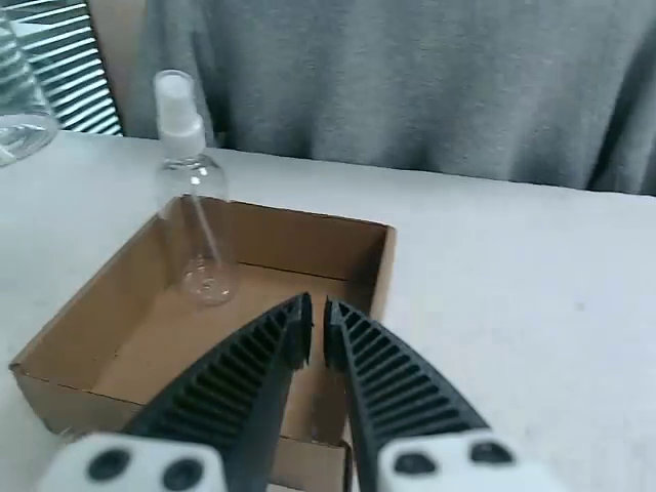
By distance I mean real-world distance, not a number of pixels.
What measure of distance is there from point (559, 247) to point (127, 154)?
45.5 cm

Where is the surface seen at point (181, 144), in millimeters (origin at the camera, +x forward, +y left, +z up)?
(246, 82, 54)

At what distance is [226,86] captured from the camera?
19.95 inches

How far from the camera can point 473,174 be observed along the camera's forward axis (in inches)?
18.87

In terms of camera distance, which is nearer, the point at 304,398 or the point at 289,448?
the point at 289,448

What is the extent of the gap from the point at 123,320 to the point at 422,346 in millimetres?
191

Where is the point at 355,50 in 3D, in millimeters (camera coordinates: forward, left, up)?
(434, -17, 183)

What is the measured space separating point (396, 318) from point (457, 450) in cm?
25.1

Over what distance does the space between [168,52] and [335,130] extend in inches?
7.63

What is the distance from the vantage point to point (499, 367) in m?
0.30

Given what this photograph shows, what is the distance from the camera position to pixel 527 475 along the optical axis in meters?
0.07

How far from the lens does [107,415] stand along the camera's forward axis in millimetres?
206

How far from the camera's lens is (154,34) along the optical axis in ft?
1.61

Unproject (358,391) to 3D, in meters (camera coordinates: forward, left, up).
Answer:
(0.097, -0.004, -0.030)

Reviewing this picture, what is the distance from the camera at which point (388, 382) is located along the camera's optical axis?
0.10 m

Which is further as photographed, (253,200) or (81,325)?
(253,200)

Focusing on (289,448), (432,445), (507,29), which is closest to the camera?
(432,445)

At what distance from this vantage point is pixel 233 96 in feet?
1.67

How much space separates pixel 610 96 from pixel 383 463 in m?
0.46

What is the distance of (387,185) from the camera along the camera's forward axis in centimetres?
48.8

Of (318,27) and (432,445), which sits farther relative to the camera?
(318,27)

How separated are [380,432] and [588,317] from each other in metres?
0.31

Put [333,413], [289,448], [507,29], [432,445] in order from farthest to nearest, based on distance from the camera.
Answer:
[507,29]
[333,413]
[289,448]
[432,445]
